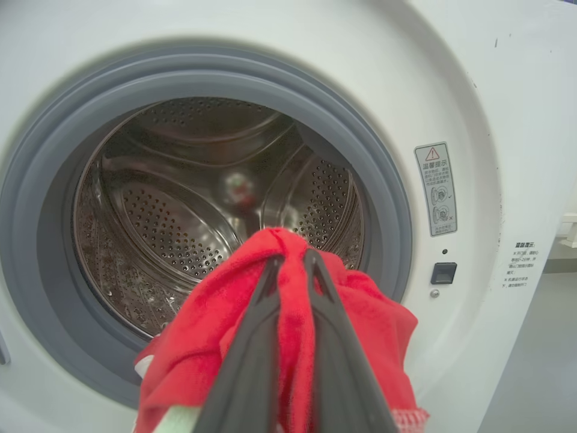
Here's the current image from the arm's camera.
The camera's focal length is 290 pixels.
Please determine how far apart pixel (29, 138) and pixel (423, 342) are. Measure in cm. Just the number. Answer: 37.5
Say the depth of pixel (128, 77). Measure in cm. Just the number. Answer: 19.0
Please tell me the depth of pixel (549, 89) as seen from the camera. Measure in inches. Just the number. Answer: 8.1
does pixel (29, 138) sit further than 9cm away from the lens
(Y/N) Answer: Y.
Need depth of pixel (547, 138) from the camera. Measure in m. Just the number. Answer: 0.218
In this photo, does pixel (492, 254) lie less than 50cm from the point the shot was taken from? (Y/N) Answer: Y.
